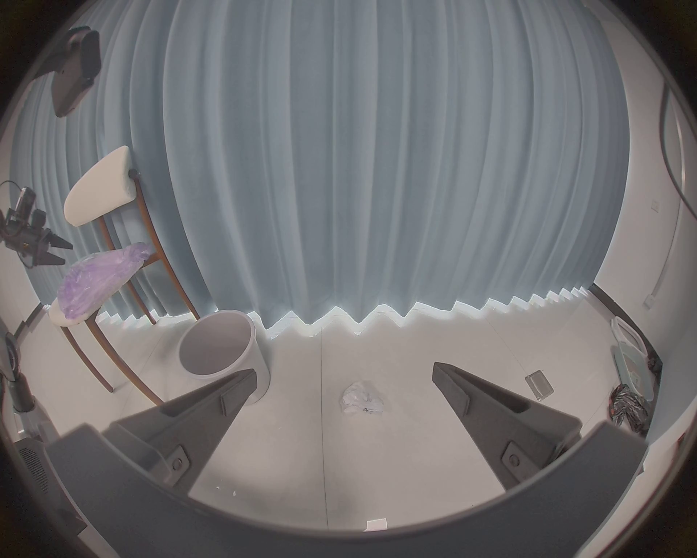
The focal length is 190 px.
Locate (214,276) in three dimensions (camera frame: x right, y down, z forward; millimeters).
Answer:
(-501, -12, 616)

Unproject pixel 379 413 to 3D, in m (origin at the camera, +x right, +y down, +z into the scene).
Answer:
(0.092, 0.387, 0.477)

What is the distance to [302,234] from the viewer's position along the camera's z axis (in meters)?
0.535

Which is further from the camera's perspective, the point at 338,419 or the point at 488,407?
the point at 338,419

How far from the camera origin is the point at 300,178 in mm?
459

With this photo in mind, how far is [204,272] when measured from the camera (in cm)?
59.1

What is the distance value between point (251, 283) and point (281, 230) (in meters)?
0.201

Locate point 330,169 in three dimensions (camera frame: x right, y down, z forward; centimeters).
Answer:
(-5.2, -31.2, 49.2)

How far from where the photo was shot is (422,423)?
0.446m

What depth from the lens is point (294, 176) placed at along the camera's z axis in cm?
43.4

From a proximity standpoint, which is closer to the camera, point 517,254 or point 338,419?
point 338,419

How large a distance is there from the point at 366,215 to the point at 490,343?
0.731m

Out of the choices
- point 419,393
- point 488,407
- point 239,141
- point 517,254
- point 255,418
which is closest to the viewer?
point 488,407

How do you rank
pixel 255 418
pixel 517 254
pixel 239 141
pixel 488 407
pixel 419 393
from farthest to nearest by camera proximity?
pixel 517 254
pixel 419 393
pixel 255 418
pixel 239 141
pixel 488 407

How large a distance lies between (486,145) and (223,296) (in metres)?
1.057

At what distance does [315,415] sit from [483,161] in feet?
2.983

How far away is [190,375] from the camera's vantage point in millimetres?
328

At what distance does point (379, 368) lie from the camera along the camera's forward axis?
61.4 centimetres

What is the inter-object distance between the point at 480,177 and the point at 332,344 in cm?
76.5

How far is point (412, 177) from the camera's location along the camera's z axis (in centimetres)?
49.8

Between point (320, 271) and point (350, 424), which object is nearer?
point (350, 424)

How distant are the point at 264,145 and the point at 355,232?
14.71 inches

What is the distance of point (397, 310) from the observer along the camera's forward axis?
2.609 ft
